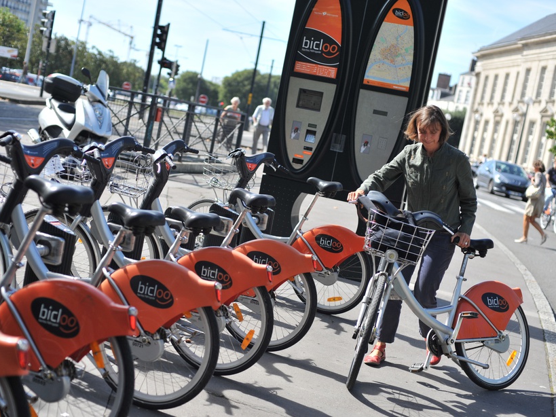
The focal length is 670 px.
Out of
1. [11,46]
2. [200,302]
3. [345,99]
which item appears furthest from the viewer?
[11,46]

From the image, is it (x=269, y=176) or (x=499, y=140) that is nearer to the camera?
(x=269, y=176)

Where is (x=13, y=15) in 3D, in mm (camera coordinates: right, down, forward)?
(-18851, -13740, 47215)

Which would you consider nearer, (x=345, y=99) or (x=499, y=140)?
(x=345, y=99)

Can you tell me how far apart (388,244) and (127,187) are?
190 centimetres

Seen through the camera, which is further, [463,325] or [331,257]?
[331,257]

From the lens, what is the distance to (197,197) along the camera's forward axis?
34.6 ft

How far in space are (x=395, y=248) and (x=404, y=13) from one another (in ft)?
11.9

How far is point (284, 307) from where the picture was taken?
5076mm

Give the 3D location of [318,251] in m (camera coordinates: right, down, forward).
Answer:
(0.31, 0.34, 5.19)

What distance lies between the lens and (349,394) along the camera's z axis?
4.01m

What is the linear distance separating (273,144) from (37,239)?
4.09m

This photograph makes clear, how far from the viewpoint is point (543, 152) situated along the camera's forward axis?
48086mm

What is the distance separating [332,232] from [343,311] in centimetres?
81

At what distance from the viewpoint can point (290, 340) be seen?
4.48 metres

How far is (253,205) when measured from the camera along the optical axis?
13.6 feet

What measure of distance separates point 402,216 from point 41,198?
2.12 meters

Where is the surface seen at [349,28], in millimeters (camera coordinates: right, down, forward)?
(729, -1826, 6765)

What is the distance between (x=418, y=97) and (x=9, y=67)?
40.5 meters

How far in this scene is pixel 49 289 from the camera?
2568mm

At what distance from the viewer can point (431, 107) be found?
434 cm

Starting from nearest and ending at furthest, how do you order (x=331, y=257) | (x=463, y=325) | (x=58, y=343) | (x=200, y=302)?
(x=58, y=343) → (x=200, y=302) → (x=463, y=325) → (x=331, y=257)

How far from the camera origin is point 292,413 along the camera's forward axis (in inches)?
140
